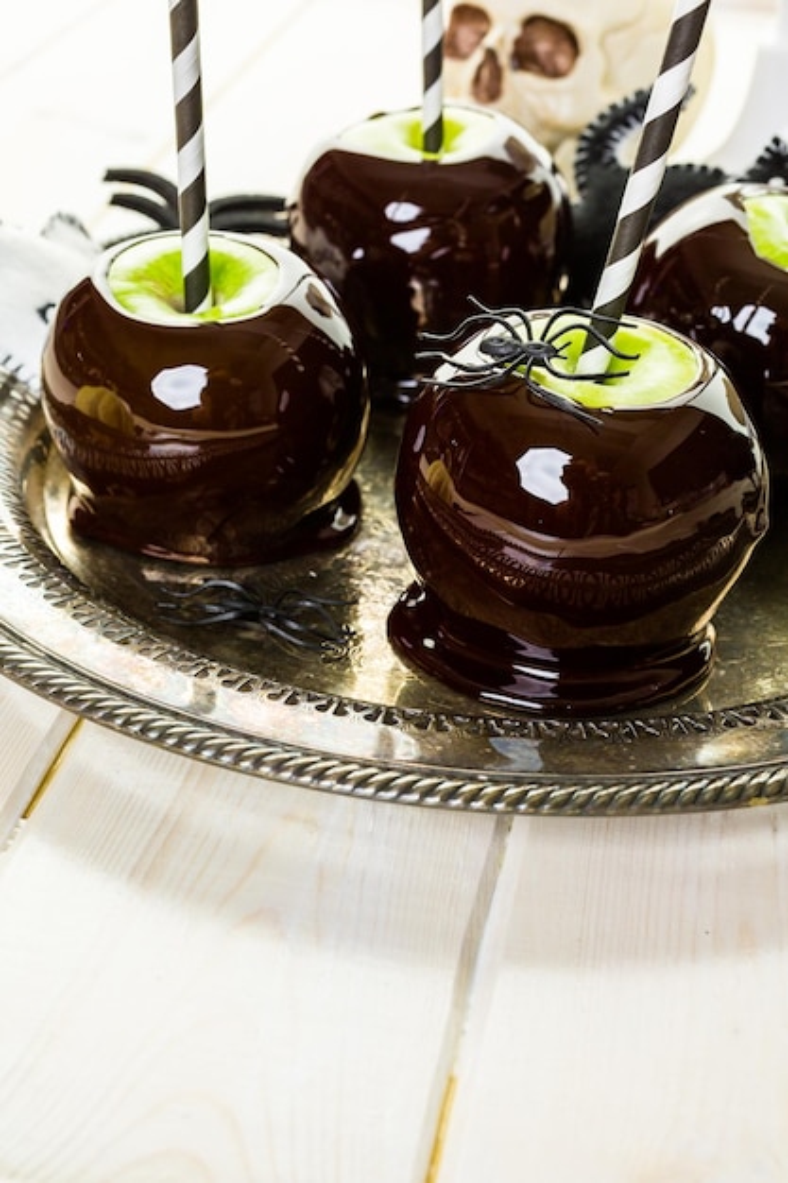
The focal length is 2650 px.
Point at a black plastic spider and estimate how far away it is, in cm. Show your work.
Position in the image: (524, 352)
Endpoints: (418, 354), (635, 358)
Size in the image = sqrt((635 - 418)^2 + (358 - 354)^2) = 217 px
Actual size: about 4.4 cm
Depth = focal length * actual size / size in the image = 2650 * 4.4 / 217 = 53.7 cm
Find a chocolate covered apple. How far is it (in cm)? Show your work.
Position in the image: (571, 516)
Endpoints: (522, 705), (628, 320)
Size in the image = sqrt((628 - 522)^2 + (705 - 320)^2) = 399 px
Actual size: about 8.1 cm
Depth = focal length * actual size / size in the image = 2650 * 8.1 / 399 = 53.8 cm
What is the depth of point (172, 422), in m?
0.563
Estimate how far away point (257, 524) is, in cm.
58.3
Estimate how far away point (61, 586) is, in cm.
55.7
